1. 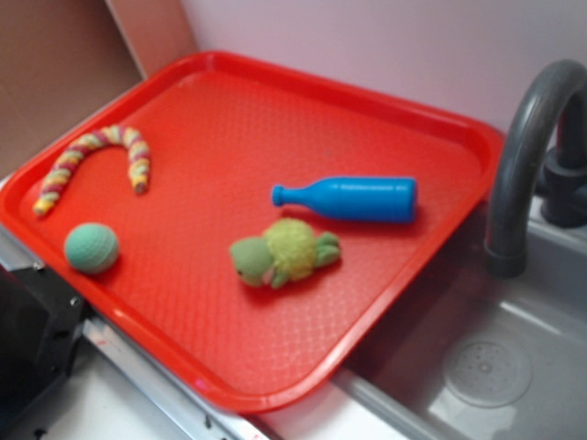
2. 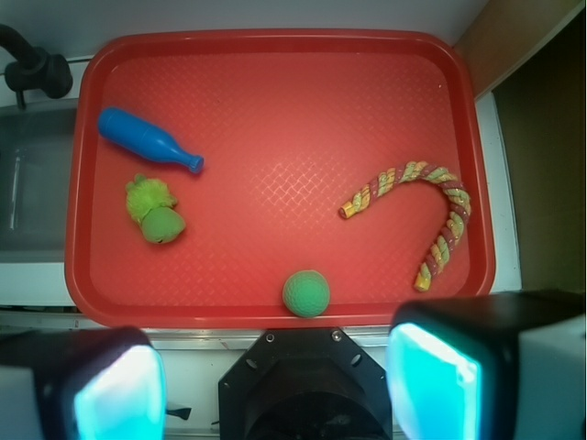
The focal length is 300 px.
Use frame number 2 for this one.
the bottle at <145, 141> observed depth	11.8 inches
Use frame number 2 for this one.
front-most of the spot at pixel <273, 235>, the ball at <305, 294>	the ball at <305, 294>
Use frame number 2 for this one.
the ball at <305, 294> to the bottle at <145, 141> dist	8.5 inches
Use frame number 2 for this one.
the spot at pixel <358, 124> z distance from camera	12.9 inches
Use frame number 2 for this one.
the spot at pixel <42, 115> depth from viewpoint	13.4 inches
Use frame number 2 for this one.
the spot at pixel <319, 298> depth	10.7 inches
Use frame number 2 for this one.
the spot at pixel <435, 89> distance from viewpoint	13.2 inches
